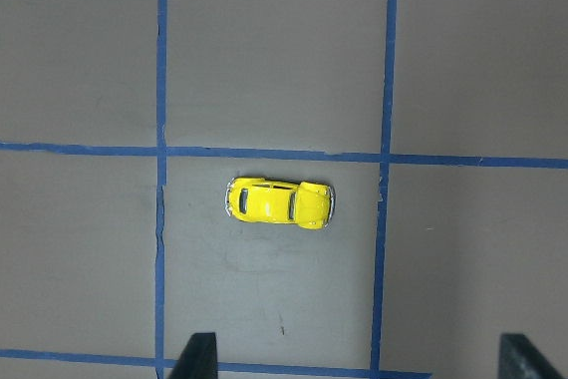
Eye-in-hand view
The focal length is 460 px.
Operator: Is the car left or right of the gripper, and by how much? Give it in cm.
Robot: left 5.1 cm
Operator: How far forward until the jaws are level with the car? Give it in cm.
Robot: approx. 30.5 cm
